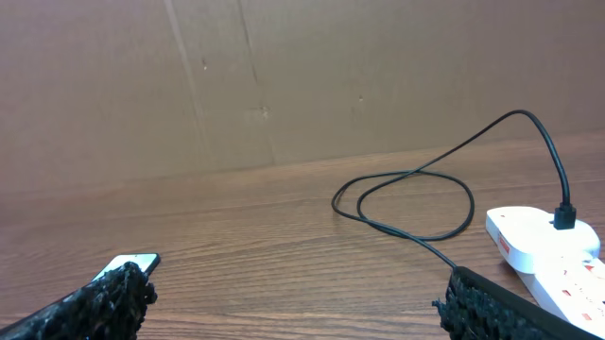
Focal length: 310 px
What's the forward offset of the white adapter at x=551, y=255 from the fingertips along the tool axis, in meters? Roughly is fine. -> Roughly 0.13 meters.
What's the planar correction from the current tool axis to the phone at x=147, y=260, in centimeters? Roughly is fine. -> The in-plane displacement from the gripper axis to the phone at x=147, y=260 amounts to 21 centimeters to the left and 22 centimeters down.
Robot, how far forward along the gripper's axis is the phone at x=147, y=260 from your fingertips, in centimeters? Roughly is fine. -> I'd say 25 centimeters.
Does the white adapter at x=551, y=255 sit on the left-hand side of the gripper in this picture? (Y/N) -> N
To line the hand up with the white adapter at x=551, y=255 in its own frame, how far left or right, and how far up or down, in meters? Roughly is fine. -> Aligning the claw with the white adapter at x=551, y=255 in gripper coordinates takes 0.21 meters to the right and 0.10 meters down.
